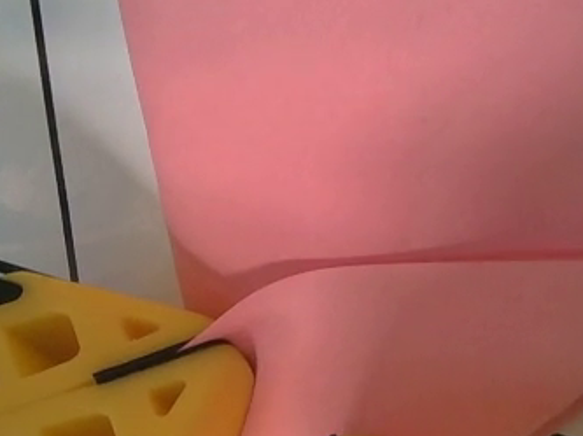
> What's the depth to pixel x=305, y=317?
A) 31.9in
B) 16.3in
C) 8.3in
D) 4.2in
D) 4.2in
> What's the depth to pixel x=186, y=160?
A) 6.9in
B) 5.0in
B) 5.0in
> Estimate the camera's range to pixel x=380, y=232.
A) 6.7in
B) 3.9in
B) 3.9in
> How far is pixel x=27, y=396 from where the picture was taken?
A) 4.1in
B) 19.6in
C) 9.0in
A) 4.1in
> Compare pixel x=354, y=207 with pixel x=212, y=203: which one is closer to the camera?
A) pixel x=354, y=207
B) pixel x=212, y=203
A) pixel x=354, y=207
> In three-dimensional space, how far apart are pixel x=354, y=207 and pixel x=212, y=203?
A) 0.2in
B) 0.3in
C) 1.3in
D) 0.6in
C) 1.3in
> I want to know how far pixel x=351, y=239 is from the camera.
A) 4.0in
B) 1.8in
C) 1.2in
D) 2.7in
A) 4.0in
